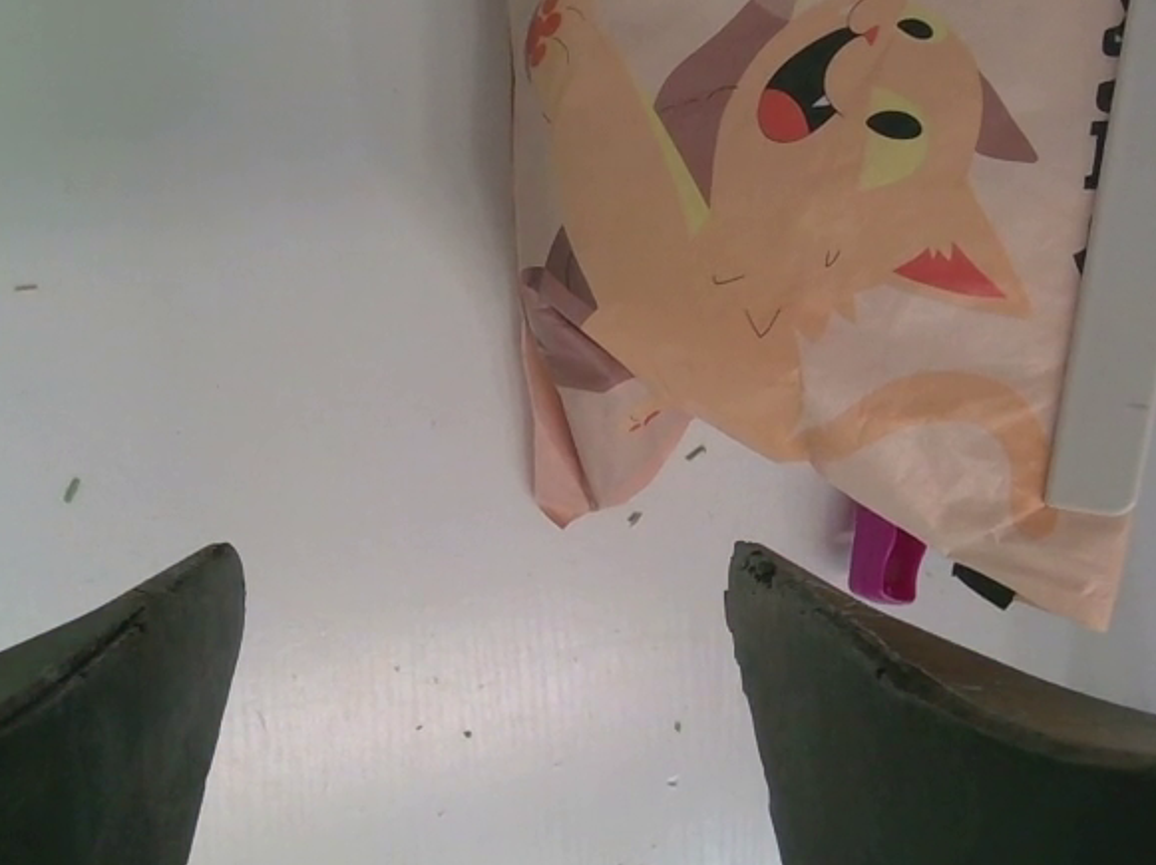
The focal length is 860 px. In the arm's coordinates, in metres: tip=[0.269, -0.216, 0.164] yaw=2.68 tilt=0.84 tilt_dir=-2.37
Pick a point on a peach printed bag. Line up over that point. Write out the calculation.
Peach printed bag: at (812, 148)
Going straight down, the gripper lands at: (329, 471)
Offset right in the image ≈ 0.112 m
Offset up in the image ≈ 0.093 m
Image right, in the arm's axes = (cos(yaw), sin(yaw)) = (cos(2.68), sin(2.68)) = (-0.895, 0.445)
Image up, in the arm's axes = (-sin(yaw), cos(yaw)) = (-0.445, -0.895)
Move = offset right × image right + offset up × image up = 0.112 × (-0.895, 0.445) + 0.093 × (-0.445, -0.895) = (-0.142, -0.033) m
New position = tip + move = (0.269, -0.216) + (-0.142, -0.033) = (0.127, -0.249) m
Distance to move = √((-0.142)² + (-0.033)²) = 0.146 m
Lined up already (within 0.02 m)? 0.146 ≥ 0.02, so no
